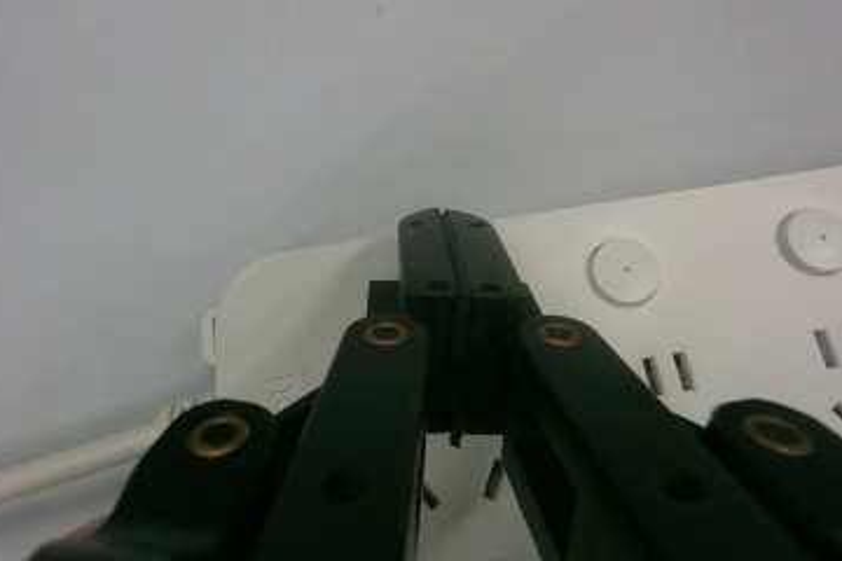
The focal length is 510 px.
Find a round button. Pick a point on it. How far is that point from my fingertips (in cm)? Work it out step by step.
Where the fingertips would meet: at (450, 289), depth: about 11.2 cm
Round button: at (623, 267), depth: about 10.8 cm
Ahead = object depth - fingertip depth = 10.8 - 11.2 = -0.4 cm
Right of the fingertips: about 3.7 cm
Down from the fingertips: about -0.5 cm
Distance = sqrt(ahead^2 + right^2 + down^2) = sqrt((-0.4)^2 + 3.7^2 + (-0.5)^2) = 3.8 cm
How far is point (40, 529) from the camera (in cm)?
12.8
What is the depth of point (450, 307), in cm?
8.3
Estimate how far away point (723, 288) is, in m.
0.107
